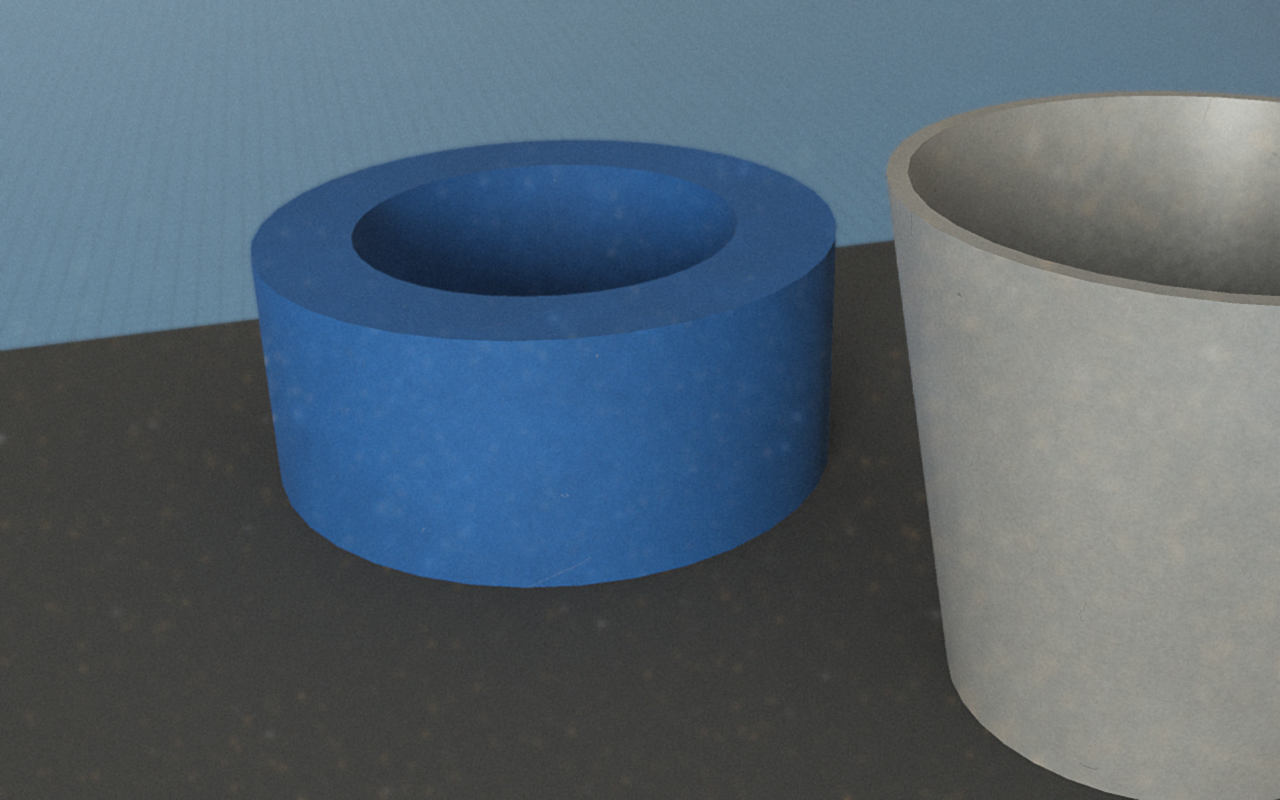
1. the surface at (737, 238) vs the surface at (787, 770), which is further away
the surface at (737, 238)
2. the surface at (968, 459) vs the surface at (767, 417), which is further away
the surface at (767, 417)
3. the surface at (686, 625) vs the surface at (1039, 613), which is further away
the surface at (686, 625)
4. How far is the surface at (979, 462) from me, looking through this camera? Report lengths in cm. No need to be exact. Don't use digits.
twenty-one centimetres
